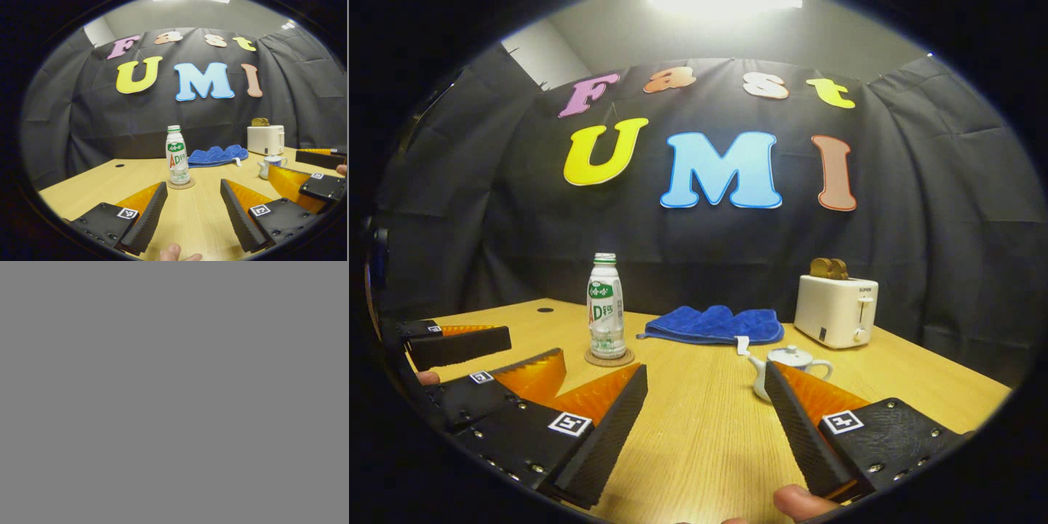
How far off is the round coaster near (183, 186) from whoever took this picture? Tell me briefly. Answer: 314 millimeters.
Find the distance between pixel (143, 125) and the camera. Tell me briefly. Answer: Pixel (143, 125) sits about 703 millimeters away.
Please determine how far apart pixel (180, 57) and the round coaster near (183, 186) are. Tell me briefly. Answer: Roughly 851 millimeters in a straight line.
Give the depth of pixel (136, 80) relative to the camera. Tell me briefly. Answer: Maybe 704 millimeters.
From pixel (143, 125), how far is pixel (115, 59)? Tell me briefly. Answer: approx 742 millimeters
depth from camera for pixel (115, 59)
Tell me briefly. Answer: Its depth is about 729 millimeters.
